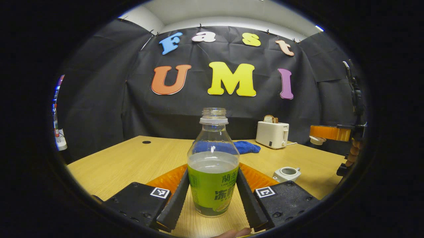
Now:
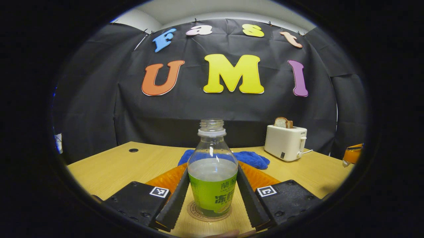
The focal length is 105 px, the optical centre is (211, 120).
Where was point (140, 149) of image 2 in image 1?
[152, 141]
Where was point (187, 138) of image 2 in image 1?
[192, 131]
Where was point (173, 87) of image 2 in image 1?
[182, 88]
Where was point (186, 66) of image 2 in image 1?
[193, 70]
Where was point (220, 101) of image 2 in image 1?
[221, 101]
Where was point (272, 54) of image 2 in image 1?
[265, 62]
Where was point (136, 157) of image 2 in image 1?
[149, 149]
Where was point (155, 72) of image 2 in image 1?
[164, 74]
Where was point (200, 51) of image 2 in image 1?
[205, 58]
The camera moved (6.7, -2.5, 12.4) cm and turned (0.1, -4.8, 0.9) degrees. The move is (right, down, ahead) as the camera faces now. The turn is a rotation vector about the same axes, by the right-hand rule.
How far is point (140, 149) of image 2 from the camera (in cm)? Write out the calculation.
Match in image 1: (152, 141)
Lens distortion: too large to triangulate
Estimated depth: about 43.1 cm
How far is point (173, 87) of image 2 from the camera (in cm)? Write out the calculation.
Match in image 1: (182, 88)
Lens distortion: too large to triangulate
Estimated depth: about 52.6 cm
